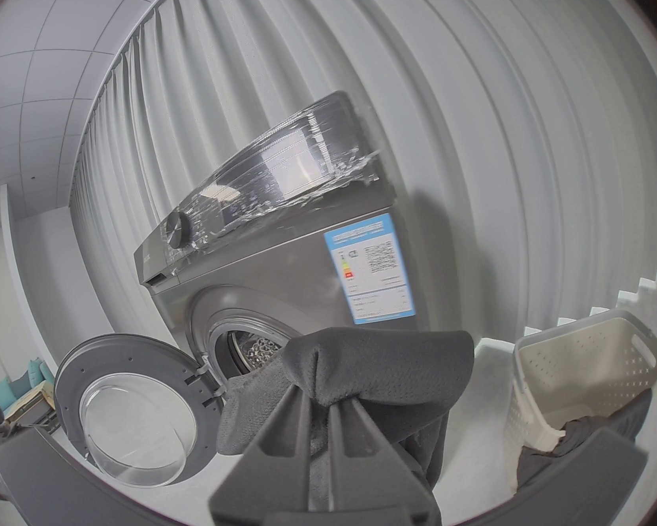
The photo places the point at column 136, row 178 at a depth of 97.4 cm.
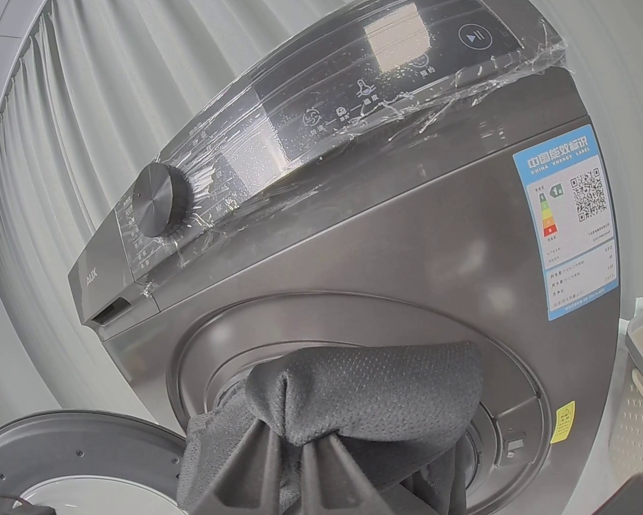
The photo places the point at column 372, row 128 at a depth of 13.0 cm.
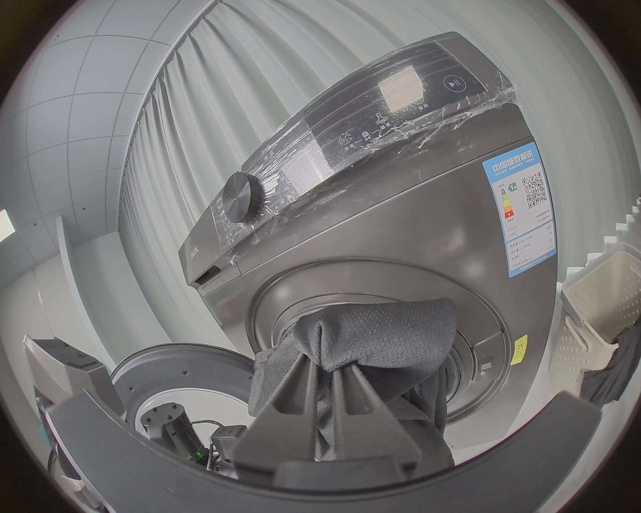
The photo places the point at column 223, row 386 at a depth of 26.3 cm.
